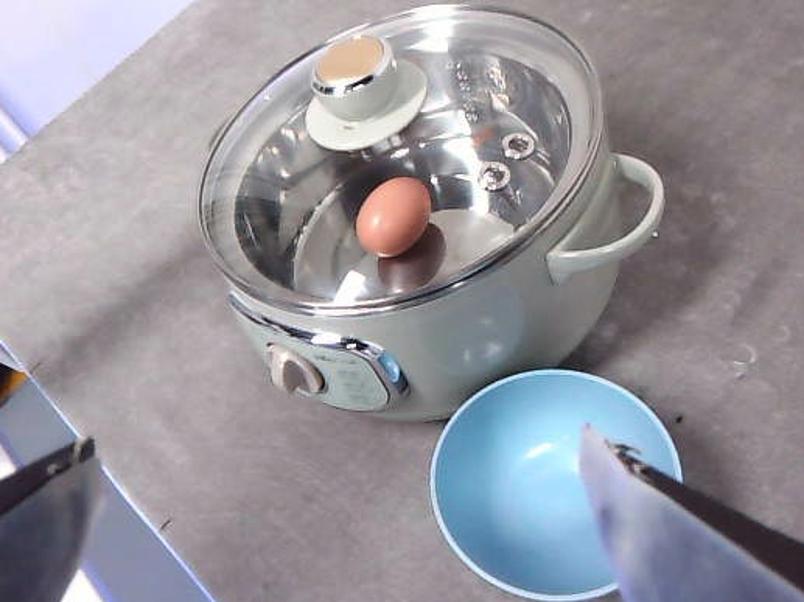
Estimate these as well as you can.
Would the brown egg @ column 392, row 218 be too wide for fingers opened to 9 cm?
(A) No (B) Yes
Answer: A
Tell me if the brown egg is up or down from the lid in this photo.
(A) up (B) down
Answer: B
